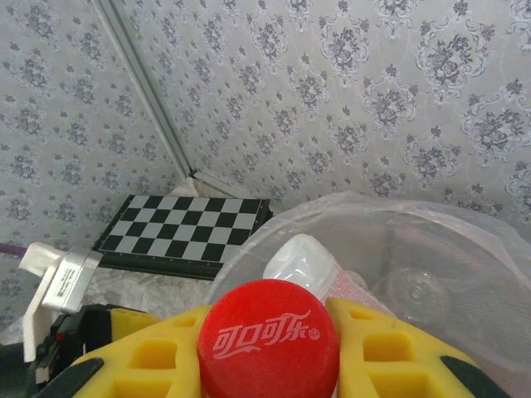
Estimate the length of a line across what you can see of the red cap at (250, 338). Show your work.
Physical size ≈ 2.9 cm
Edge pixels: (198, 338), (337, 338)
Size in the image = 337 - 198 = 139 px
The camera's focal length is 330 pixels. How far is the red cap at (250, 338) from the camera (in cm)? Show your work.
Depth = focal length · physical size / size in the image = 330 · 2.9 / 139 = 6.9 cm
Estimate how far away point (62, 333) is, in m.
0.246
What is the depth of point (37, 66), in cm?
57.0
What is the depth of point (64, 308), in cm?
22.8
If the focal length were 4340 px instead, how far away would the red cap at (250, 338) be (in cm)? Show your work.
Depth = focal length · physical size / size in the image = 4340 · 2.9 / 139 = 90.5 cm
